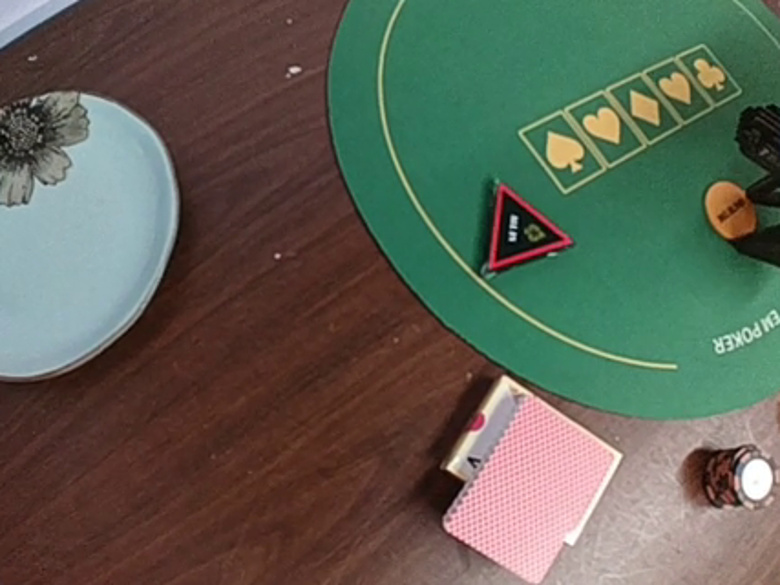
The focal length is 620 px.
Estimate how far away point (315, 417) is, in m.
0.355
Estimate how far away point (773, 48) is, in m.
0.500
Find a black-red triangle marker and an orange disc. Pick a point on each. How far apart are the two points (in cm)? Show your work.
Black-red triangle marker: at (523, 234), depth: about 39.1 cm
Orange disc: at (731, 211), depth: about 43.9 cm
Offset across the image: about 17.8 cm
Depth offset = 43.9 - 39.1 = 4.8 cm
Straight-line distance = sqrt(offset across the image^2 + depth offset^2) = sqrt(17.8^2 + 4.8^2) = 18.4 cm
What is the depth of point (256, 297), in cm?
36.5
